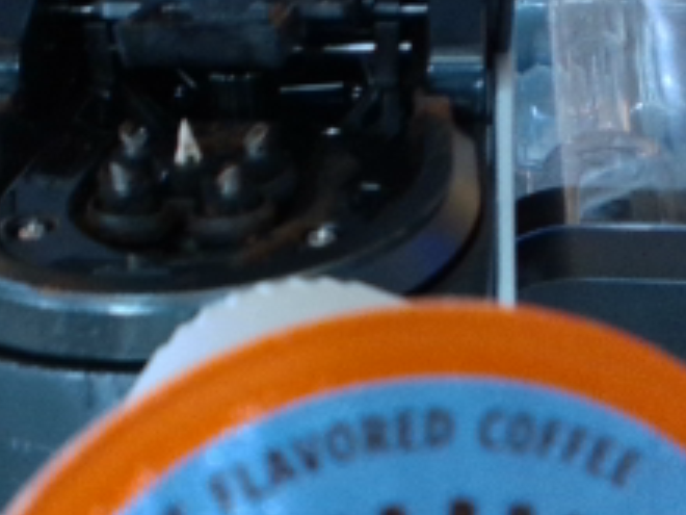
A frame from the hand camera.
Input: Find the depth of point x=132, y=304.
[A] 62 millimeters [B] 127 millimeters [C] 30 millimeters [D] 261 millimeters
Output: B
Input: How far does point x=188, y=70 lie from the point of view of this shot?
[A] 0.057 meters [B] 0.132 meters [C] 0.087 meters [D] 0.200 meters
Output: D
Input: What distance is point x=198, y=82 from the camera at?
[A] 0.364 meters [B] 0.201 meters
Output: B
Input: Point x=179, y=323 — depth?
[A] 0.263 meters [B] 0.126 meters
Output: B
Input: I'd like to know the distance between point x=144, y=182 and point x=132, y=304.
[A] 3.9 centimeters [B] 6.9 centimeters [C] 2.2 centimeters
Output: A
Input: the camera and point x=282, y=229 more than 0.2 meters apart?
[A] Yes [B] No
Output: B
